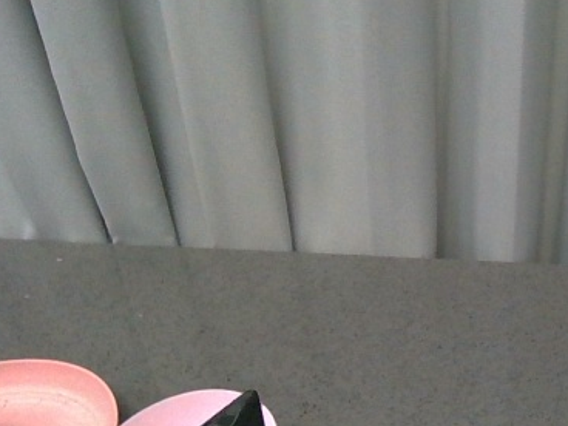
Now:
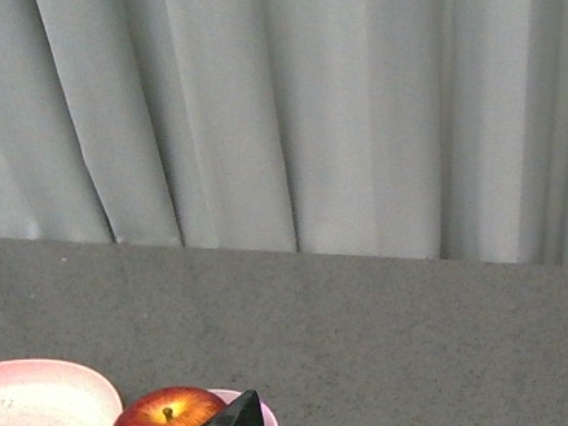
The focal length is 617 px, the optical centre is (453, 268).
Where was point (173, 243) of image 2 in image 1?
[169, 243]
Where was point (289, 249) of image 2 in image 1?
[285, 248]
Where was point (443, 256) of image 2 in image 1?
[439, 256]
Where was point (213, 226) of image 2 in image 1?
[209, 226]
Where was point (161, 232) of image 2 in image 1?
[156, 232]
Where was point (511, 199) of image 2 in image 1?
[507, 198]
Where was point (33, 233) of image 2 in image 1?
[28, 234]
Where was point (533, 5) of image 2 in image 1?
[527, 4]
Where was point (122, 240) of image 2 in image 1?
[118, 240]
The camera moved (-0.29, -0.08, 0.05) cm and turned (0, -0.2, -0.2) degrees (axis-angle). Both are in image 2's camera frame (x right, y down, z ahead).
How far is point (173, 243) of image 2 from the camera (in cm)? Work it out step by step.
Same point in image 1: (169, 243)
Lens distortion: small
Corrected for the turn = (169, 243) rotated by (0, 0.2, 0.2) degrees = (172, 242)
Disparity in x = 172 - 173 = -1 px, too small to triangulate
Estimated depth ≈ 77.0 cm
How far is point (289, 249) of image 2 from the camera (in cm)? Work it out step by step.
Same point in image 1: (285, 248)
Lens distortion: small
Corrected for the turn = (285, 248) rotated by (0, 0.2, 0.2) degrees = (287, 247)
Disparity in x = 287 - 289 = -2 px, too small to triangulate
Estimated depth ≈ 76.3 cm
